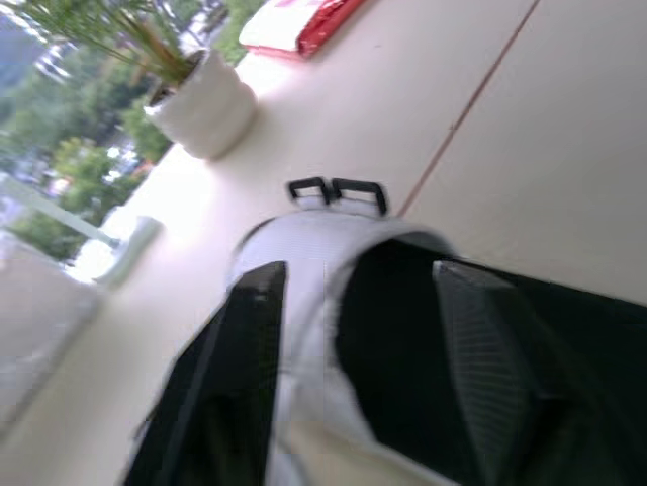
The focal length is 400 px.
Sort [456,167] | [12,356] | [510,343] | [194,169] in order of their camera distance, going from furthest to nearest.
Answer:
[194,169] → [12,356] → [456,167] → [510,343]

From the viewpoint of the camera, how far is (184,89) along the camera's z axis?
0.39 meters

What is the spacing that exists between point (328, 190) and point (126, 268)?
0.33m

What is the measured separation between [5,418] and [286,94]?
0.44 m

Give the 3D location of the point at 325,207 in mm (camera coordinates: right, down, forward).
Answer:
(0, -20, 208)

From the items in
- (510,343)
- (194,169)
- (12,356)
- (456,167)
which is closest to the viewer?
(510,343)

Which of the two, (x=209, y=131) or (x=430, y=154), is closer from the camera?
(x=430, y=154)

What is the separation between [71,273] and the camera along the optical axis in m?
0.42

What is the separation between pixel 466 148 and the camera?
0.795 ft

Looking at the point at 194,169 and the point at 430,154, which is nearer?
the point at 430,154

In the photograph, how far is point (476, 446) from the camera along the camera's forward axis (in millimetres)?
78

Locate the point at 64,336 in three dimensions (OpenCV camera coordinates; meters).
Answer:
(-0.278, 0.098, 0.415)

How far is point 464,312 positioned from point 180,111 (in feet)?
1.28

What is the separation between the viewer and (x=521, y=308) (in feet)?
0.24

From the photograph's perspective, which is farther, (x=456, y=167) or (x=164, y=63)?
(x=164, y=63)

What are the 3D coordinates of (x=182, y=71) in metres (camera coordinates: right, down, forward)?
(-0.156, -0.188, 0.427)

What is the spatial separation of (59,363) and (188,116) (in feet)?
0.95

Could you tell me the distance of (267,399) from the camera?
0.226 ft

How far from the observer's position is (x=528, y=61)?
9.87 inches

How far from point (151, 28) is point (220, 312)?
1.416 ft

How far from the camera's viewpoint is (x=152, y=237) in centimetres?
45.2

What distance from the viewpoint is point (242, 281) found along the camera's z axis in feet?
0.26

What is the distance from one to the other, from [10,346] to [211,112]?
306mm
